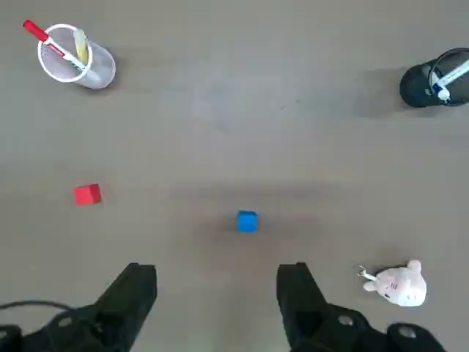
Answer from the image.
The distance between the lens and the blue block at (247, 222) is five hundred sixty-three millimetres.
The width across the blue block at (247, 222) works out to forty-two millimetres.
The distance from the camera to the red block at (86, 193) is five hundred sixty millimetres.
